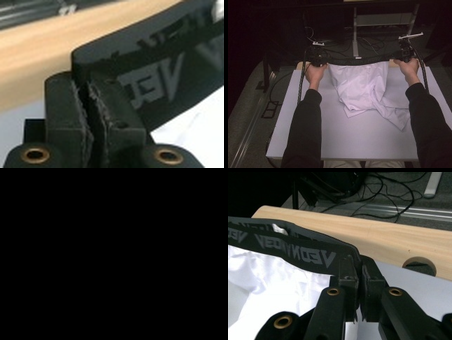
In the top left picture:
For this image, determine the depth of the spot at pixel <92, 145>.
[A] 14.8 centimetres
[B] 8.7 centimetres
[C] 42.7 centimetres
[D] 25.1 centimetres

B

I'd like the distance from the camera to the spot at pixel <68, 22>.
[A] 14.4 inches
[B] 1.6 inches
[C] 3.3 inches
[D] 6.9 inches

A

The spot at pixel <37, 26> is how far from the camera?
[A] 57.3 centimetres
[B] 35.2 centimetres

B

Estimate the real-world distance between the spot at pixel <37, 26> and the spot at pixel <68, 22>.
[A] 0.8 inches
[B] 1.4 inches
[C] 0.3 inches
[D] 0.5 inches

B

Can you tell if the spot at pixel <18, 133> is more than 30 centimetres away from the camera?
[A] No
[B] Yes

A

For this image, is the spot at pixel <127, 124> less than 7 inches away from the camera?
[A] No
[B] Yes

B

